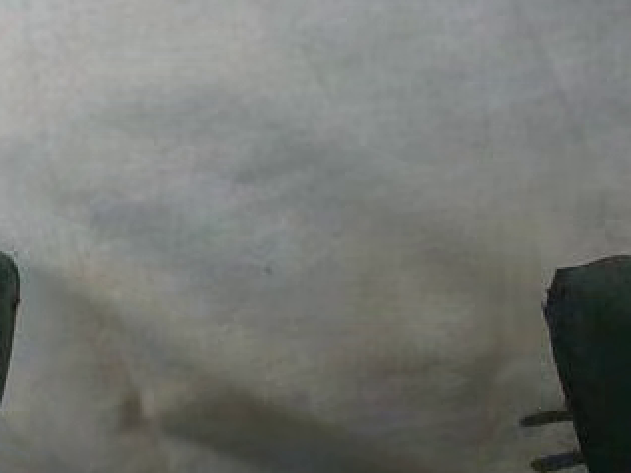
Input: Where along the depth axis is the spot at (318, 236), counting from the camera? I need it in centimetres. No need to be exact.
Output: 13
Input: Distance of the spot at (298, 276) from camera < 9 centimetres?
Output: no
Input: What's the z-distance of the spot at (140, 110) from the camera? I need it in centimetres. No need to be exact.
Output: 13
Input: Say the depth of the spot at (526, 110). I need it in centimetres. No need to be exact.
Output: 13
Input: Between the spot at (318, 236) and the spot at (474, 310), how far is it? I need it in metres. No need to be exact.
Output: 0.03
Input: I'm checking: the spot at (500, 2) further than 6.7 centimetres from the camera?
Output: yes
